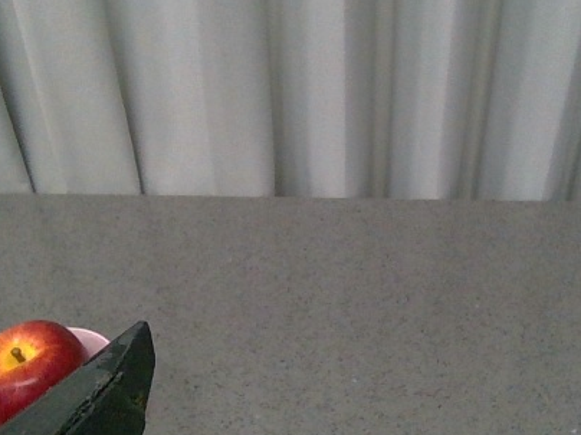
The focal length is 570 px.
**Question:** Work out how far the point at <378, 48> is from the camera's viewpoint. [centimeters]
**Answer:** About 67.2 centimeters

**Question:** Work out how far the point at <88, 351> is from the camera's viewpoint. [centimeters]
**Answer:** About 45.3 centimeters

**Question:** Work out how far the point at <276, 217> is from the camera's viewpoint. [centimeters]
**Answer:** About 70.0 centimeters

